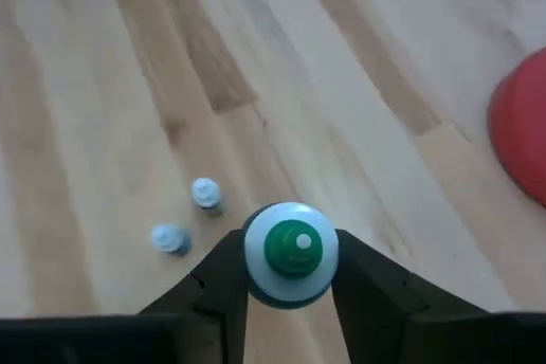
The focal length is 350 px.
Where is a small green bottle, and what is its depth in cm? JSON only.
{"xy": [288, 254], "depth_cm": 8.9}
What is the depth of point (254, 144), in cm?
27.6
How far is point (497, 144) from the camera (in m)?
0.257
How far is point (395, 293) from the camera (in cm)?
6.5
